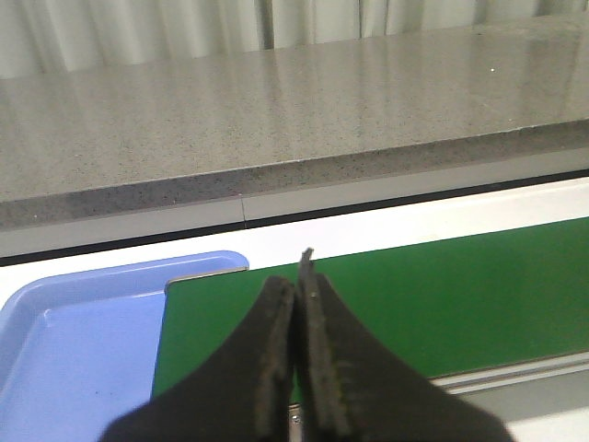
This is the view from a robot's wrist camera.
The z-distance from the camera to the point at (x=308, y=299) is 10 centimeters.
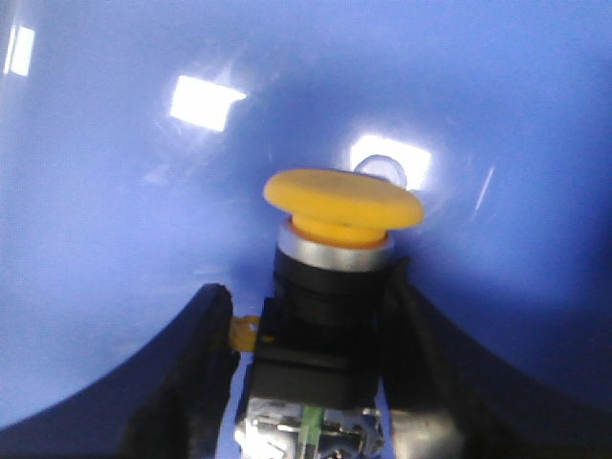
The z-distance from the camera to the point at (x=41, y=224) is 13 centimeters.
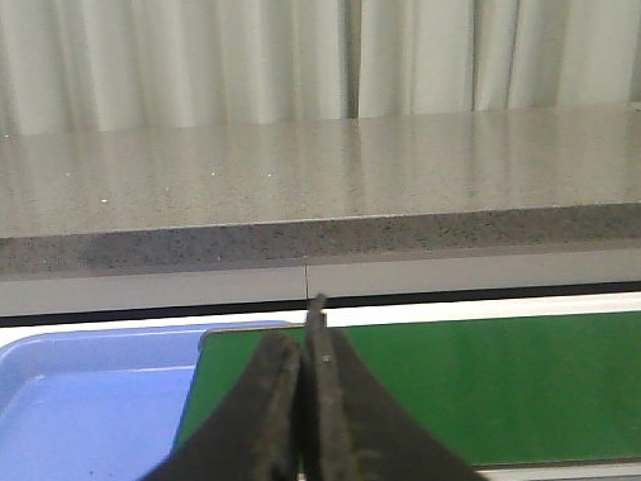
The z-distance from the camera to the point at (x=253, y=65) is 105 centimeters.
